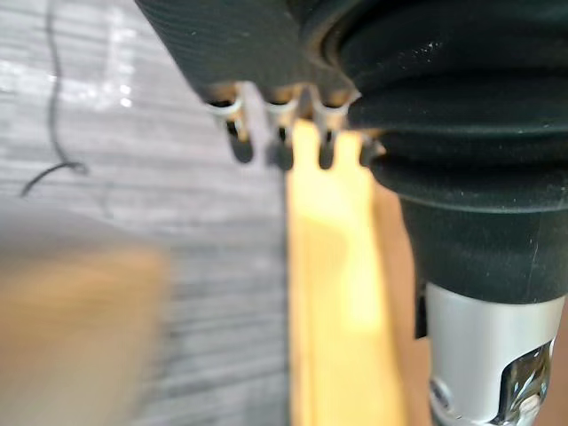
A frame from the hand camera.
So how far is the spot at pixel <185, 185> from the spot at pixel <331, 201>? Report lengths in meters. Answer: Approximately 0.316 meters
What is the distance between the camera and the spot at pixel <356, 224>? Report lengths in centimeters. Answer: Approximately 48.0 centimeters
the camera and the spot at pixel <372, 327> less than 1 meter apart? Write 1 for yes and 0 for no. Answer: 1
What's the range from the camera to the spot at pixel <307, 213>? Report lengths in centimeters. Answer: Approximately 45.4 centimeters
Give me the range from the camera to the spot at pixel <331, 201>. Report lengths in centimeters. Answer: Approximately 47.4 centimeters
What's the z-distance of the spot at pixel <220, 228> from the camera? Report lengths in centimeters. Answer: Approximately 57.8 centimeters
